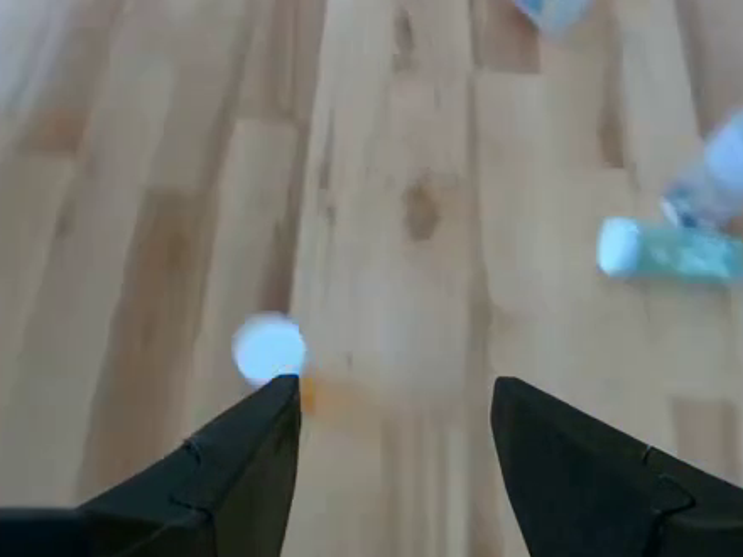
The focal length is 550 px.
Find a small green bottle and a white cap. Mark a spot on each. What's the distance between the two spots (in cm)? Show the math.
Small green bottle: at (644, 252), depth ≈ 25.8 cm
White cap: at (269, 343), depth ≈ 20.1 cm
Gap across the image ≈ 17.3 cm
Depth gap = 25.8 - 20.1 = 5.7 cm
Total distance = sqrt(gap across the image^2 + depth gap^2) = sqrt(17.3^2 + 5.7^2) = 18.2 cm
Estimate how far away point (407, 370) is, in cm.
26.1
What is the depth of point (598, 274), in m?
0.278
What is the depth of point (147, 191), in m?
0.298
